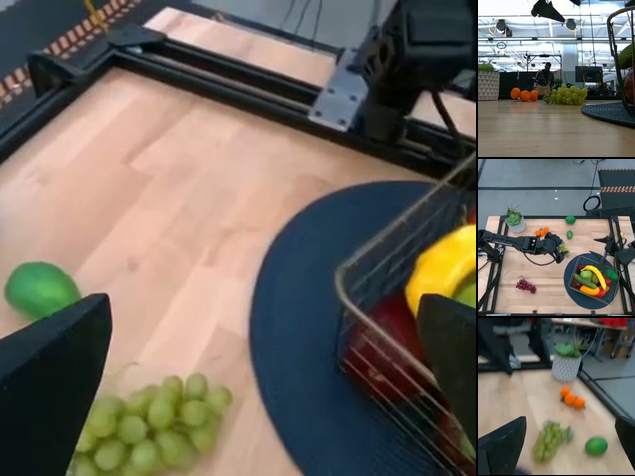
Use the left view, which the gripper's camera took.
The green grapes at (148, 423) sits 216 mm from the gripper's fingertips.
